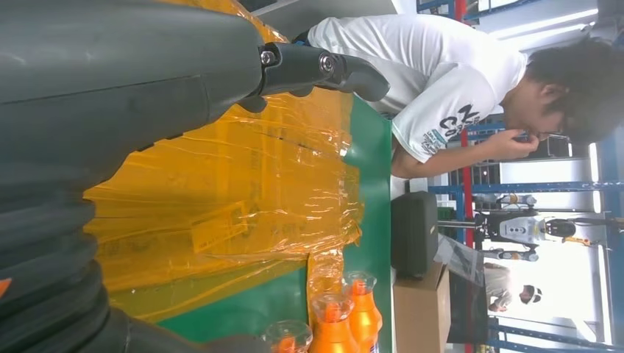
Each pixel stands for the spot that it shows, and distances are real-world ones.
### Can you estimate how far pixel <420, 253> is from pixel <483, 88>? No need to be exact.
My estimate is 18 inches.

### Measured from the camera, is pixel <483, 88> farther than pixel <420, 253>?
no

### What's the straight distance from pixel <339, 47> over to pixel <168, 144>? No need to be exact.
Around 31 inches.

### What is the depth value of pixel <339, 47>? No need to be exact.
Its depth is about 37 inches.

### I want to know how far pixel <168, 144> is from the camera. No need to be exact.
Maybe 11 inches.

